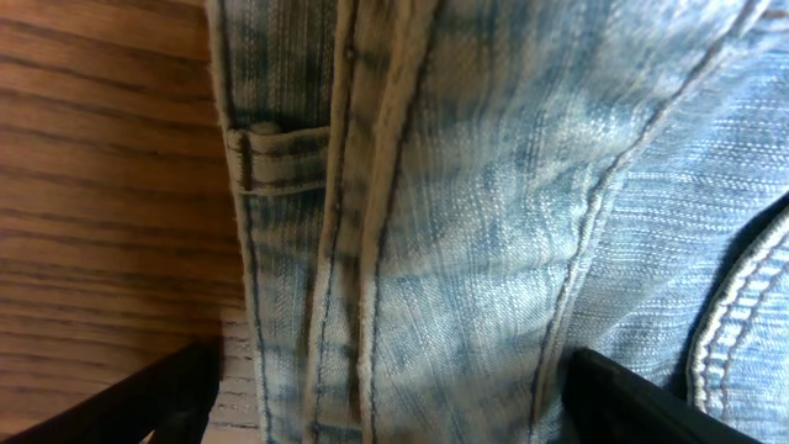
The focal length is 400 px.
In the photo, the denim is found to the right of the gripper.
